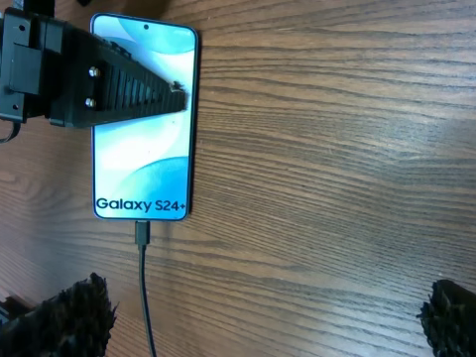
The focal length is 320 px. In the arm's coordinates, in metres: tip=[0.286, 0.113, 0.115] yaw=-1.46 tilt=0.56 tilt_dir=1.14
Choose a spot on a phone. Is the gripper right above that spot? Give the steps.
Phone: pixel (141, 147)
Going straight down, the gripper lands at: (370, 205)
Gap right in the picture ~ -0.177 m
Gap up in the picture ~ 0.033 m
Picture right, in the arm's axes = (cos(yaw), sin(yaw)) = (cos(-1.46), sin(-1.46)) = (0.111, -0.994)
Picture up, in the arm's axes = (-sin(yaw), cos(yaw)) = (0.994, 0.111)
Move = gap right * picture right + gap up * picture up = -0.177 * (0.111, -0.994) + 0.033 * (0.994, 0.111) = (0.013, 0.180) m
Goal = tip + move = (0.286, 0.113) + (0.013, 0.180) = (0.299, 0.293) m
Distance to move = sqrt(0.013**2 + 0.180**2) = 0.180 m
Lined up (within 0.02 m)? 0.180 >= 0.02, so no
